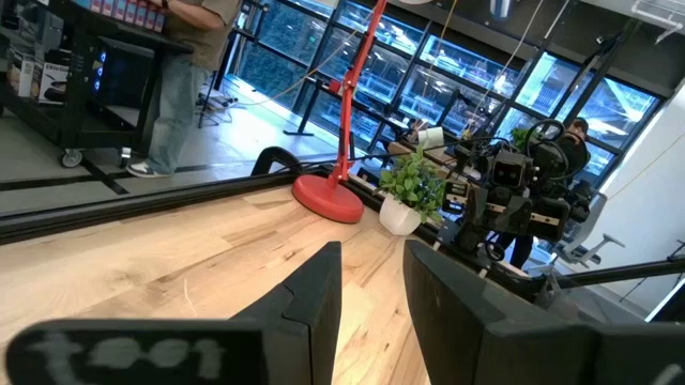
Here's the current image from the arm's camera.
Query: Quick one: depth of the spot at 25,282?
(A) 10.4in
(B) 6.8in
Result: A
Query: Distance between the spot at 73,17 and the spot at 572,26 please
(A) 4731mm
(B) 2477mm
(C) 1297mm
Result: A
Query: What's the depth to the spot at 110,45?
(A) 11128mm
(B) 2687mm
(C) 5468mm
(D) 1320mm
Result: B
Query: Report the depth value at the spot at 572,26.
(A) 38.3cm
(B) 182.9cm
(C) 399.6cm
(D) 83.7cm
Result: C
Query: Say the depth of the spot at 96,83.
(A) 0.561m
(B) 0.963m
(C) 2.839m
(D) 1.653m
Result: C
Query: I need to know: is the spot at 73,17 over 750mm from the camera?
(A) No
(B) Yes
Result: B
